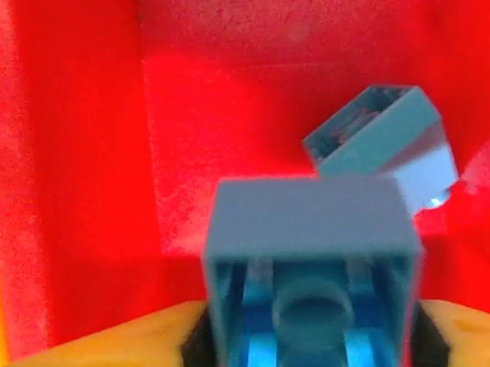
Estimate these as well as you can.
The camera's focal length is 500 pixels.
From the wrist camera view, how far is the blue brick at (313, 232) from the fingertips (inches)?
1.0 in.
